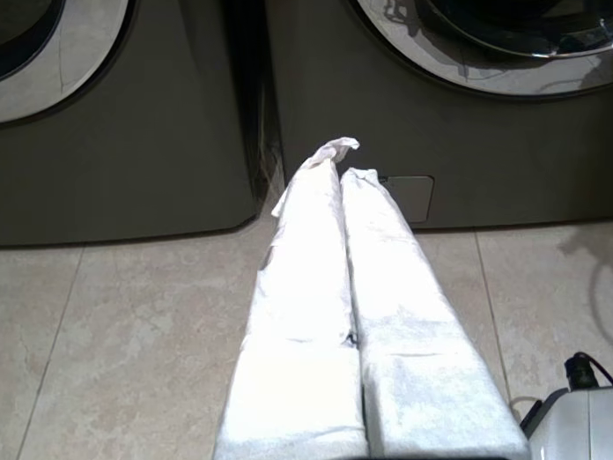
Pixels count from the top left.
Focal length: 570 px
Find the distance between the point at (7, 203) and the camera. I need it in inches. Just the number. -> 34.4
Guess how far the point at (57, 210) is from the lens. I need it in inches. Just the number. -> 35.3
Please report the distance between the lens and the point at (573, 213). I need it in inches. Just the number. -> 37.9
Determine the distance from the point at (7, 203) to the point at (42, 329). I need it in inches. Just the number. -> 8.2
